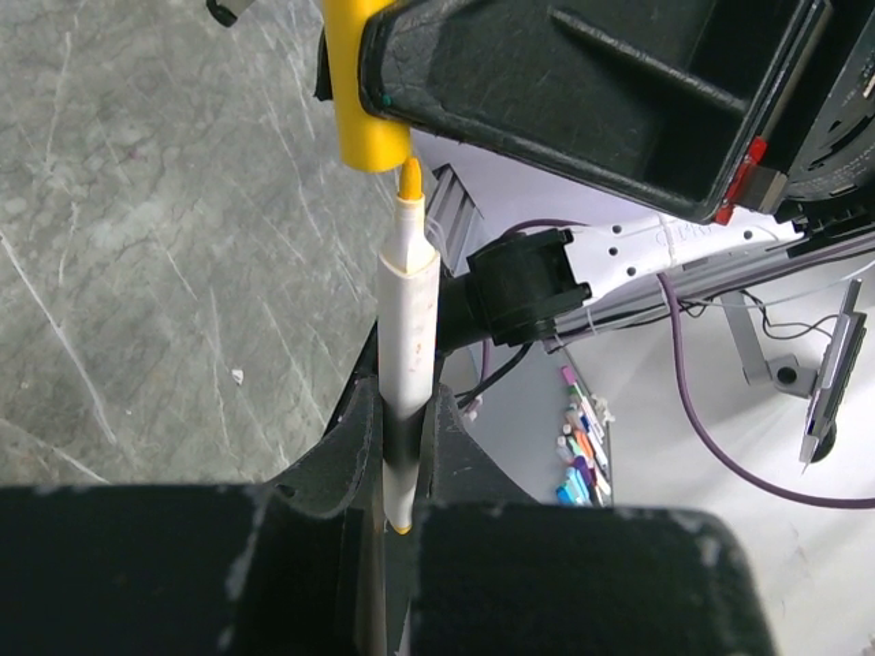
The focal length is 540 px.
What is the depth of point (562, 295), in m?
0.415
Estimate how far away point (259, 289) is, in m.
0.350
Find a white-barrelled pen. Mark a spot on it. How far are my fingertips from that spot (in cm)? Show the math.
Where the fingertips would meet: pixel (414, 395), depth ≈ 14.9 cm
White-barrelled pen: pixel (408, 267), depth ≈ 10.1 cm
Forward = object depth - fingertip depth = 10.1 - 14.9 = -4.8 cm
Right of the fingertips ≈ 0.1 cm
Down from the fingertips ≈ -3.0 cm
Distance = √(forward² + right² + down²) = √((-4.8)² + 0.1² + (-3.0)²) = 5.7 cm
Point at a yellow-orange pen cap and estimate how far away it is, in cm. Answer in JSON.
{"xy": [412, 174], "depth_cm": 9.1}
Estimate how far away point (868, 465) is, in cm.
98.7
